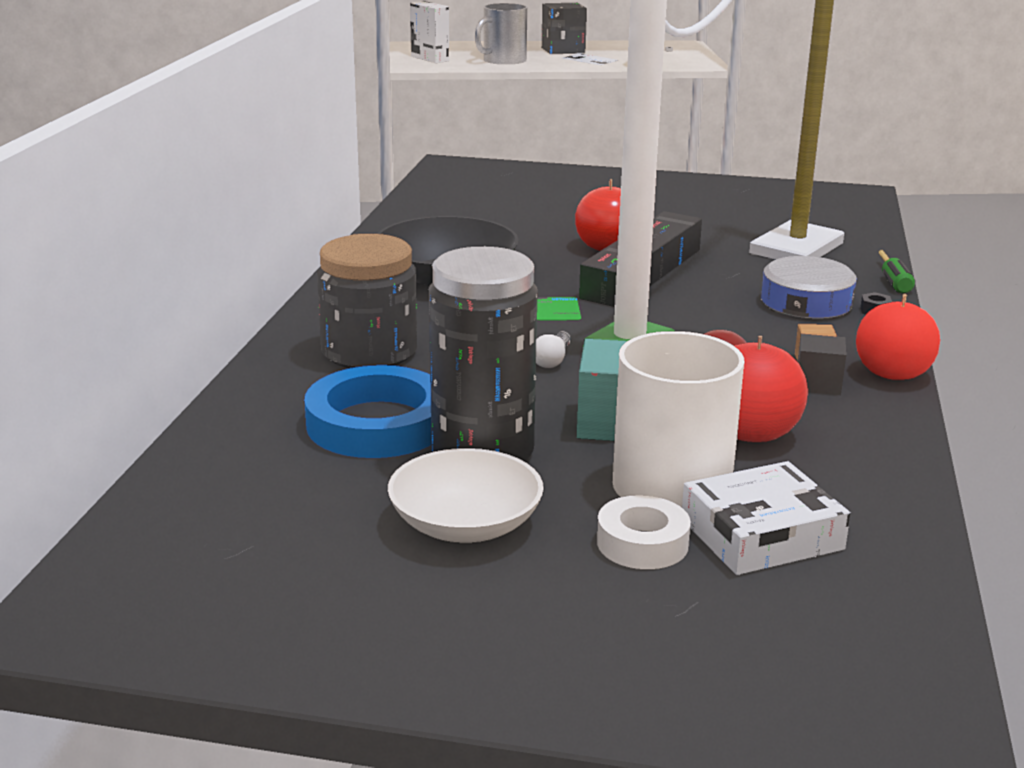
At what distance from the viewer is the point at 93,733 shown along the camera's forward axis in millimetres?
1141

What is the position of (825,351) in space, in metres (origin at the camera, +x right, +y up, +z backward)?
(0.253, 0.026, -1.056)

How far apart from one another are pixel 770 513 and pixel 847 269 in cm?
45.6

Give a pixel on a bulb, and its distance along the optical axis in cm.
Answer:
(551,349), 108.9 cm

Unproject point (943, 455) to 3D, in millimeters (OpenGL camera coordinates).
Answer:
(322, -53, -977)

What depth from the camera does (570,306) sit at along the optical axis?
122.8cm

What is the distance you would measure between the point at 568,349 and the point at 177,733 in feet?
1.73

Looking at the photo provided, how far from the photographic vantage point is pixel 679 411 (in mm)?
860

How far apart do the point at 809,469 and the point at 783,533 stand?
5.36 inches

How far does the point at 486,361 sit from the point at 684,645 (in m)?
0.24

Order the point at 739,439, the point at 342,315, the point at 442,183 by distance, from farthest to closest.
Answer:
the point at 442,183
the point at 342,315
the point at 739,439

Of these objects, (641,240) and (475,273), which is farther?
(641,240)

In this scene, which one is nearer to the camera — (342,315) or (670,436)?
(670,436)

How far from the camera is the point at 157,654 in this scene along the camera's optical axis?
751 millimetres

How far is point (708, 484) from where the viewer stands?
34.45 inches

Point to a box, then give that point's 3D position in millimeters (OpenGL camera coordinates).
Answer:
(598, 389), at (64, -4, -973)

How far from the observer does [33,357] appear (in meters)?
0.98

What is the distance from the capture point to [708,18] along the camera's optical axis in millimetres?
1094

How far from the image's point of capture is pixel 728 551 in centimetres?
83.5
